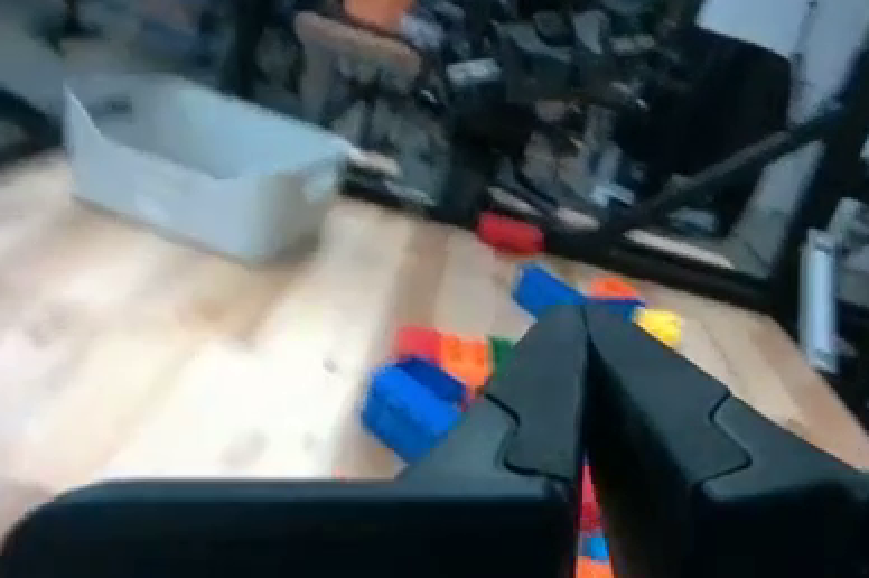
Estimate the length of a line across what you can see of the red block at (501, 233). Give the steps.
True span: about 6.8 cm
Endpoints: (477, 226), (542, 245)
Apparent span = sqrt((542 - 477)^2 + (245 - 226)^2) = 68 px
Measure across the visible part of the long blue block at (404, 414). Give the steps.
True span: about 3.5 cm
Endpoints: (385, 442), (424, 387)
Apparent span = sqrt((424 - 385)^2 + (442 - 387)^2) = 67 px
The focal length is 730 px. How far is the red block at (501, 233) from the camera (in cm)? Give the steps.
Distance from the camera = focal length * true span / apparent span = 730 * 6.8 / 68 = 73.0 cm
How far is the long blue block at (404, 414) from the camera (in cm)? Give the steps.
Distance from the camera = focal length * true span / apparent span = 730 * 3.5 / 67 = 38.1 cm
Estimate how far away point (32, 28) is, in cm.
346.4
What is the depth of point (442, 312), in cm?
54.5
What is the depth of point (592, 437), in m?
0.088
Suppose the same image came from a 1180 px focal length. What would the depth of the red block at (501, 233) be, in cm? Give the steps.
Distance from the camera = focal length * true span / apparent span = 1180 * 6.8 / 68 = 118.0 cm
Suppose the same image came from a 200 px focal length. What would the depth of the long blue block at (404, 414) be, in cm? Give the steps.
Distance from the camera = focal length * true span / apparent span = 200 * 3.5 / 67 = 10.4 cm
